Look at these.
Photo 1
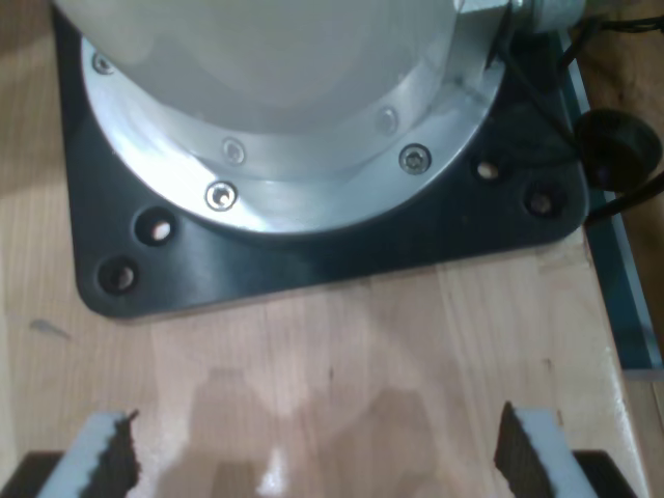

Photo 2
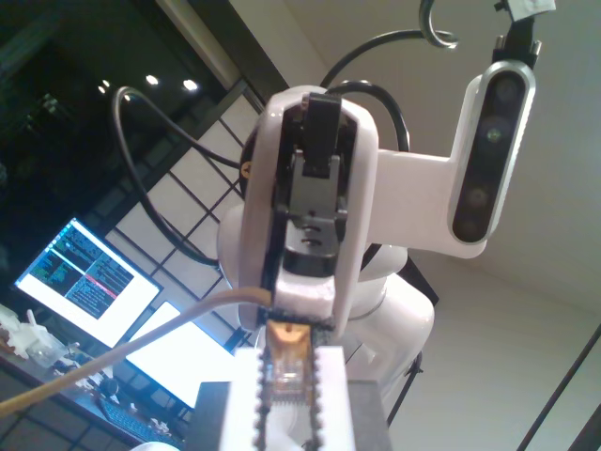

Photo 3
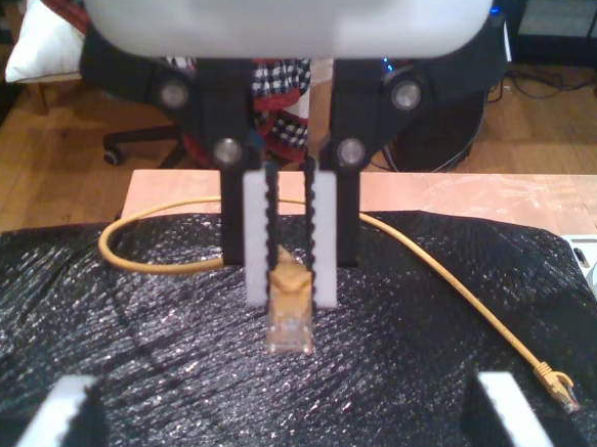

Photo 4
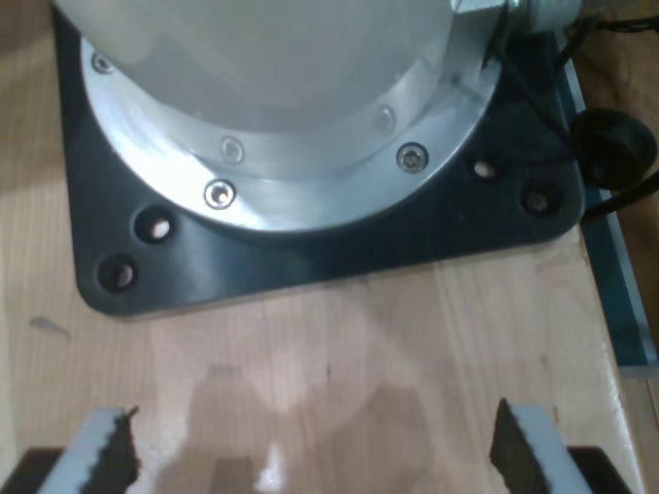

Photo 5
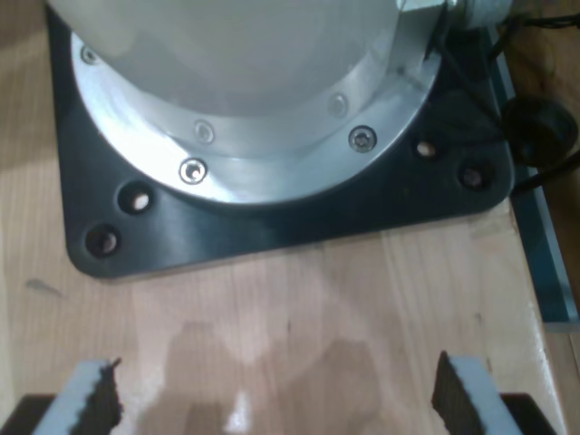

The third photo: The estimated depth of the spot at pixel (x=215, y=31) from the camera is 0.114 m.
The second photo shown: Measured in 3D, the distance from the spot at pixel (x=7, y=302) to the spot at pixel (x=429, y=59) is 2.186 m.
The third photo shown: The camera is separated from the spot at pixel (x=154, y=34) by 0.115 m.
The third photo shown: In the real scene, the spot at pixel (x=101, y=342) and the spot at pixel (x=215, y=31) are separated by 0.392 m, point to point.
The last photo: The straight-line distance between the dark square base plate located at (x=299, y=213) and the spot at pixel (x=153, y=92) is 0.062 m.
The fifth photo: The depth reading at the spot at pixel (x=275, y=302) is 0.178 m.
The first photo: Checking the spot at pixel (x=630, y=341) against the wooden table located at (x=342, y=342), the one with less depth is the wooden table located at (x=342, y=342).
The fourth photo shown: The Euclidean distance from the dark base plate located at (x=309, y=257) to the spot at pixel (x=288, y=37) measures 0.079 m.
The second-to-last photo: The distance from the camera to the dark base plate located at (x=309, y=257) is 0.179 m.
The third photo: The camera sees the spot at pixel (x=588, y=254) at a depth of 0.666 m.
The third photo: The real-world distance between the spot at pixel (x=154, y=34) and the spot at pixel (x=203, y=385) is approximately 0.363 m.
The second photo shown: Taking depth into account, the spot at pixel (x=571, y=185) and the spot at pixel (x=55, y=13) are 2.811 m apart.
